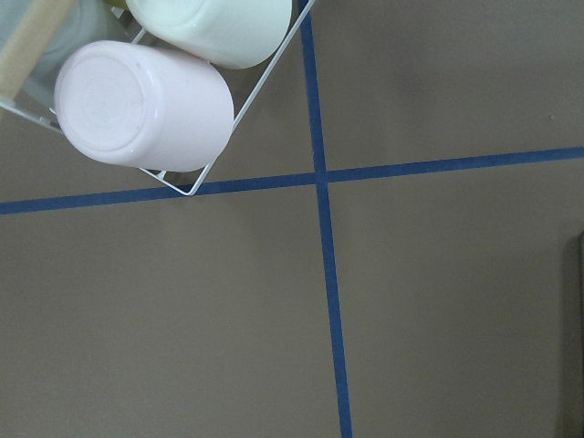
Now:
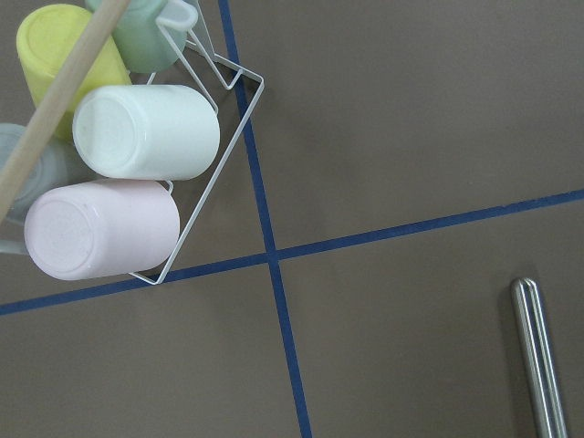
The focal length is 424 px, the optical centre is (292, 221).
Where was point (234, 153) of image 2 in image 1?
[288, 52]
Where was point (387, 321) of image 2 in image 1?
[441, 262]
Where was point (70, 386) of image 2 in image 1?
[83, 299]
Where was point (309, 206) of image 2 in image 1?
[369, 124]
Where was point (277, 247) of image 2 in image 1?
[328, 168]
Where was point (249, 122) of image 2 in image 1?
[309, 16]
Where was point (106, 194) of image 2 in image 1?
[160, 59]
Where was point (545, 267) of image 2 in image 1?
out of view
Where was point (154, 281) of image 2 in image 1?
[186, 192]
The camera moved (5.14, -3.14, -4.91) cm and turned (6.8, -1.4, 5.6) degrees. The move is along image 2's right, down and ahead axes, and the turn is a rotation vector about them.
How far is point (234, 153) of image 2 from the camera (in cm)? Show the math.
Same point in image 1: (288, 52)
Lens distortion: small
With the camera's turn undone = (288, 52) rotated by (-6.8, 1.4, -5.6) degrees = (285, 109)
Parallax in x = 285 - 234 = 51 px
Pixels from centre = 285 - 292 = -7 px
Depth = (focal length * move right - pixels from centre * move ahead) / parallax = (424 * 5.14 - (-7) * (-4.91)) / 51 = (2179.36 - 34.37) / 51 = 2144.99 / 51 = 42.1 cm
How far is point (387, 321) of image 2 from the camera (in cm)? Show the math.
Same point in image 1: (441, 262)
Lens distortion: small
With the camera's turn undone = (441, 262) rotated by (-6.8, 1.4, -5.6) degrees = (461, 298)
Parallax in x = 461 - 387 = 74 px
Pixels from centre = 461 - 292 = 169 px
Depth = (focal length * move right - pixels from centre * move ahead) / parallax = (424 * 5.14 - 169 * (-4.91)) / 74 = (2179.36 - (-829.79)) / 74 = 3009.15 / 74 = 40.7 cm
